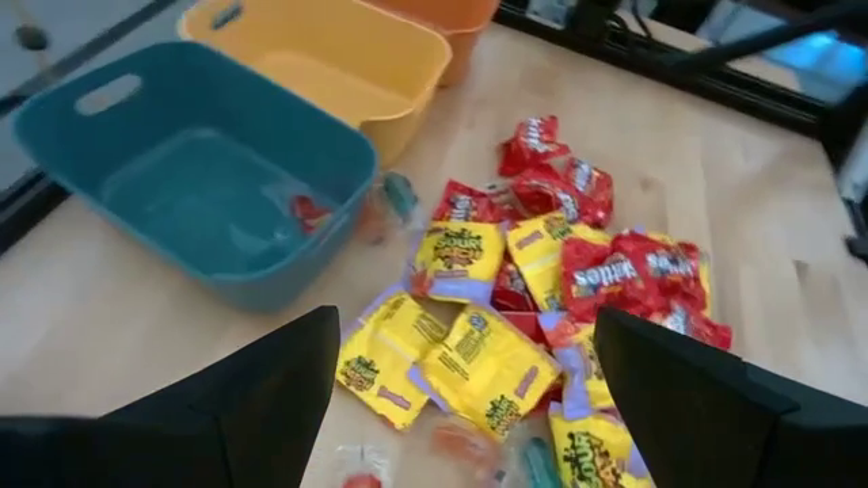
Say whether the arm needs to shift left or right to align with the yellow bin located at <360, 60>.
left
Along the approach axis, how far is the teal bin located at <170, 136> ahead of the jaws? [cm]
27.5 centimeters
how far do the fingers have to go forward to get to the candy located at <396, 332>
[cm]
17.1 centimeters
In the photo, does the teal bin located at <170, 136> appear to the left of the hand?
yes
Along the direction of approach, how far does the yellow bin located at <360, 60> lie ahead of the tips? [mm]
393 millimeters
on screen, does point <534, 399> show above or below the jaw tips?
below
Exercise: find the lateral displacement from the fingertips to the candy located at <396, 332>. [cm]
3.9 centimeters left
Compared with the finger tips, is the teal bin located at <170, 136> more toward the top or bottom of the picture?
top
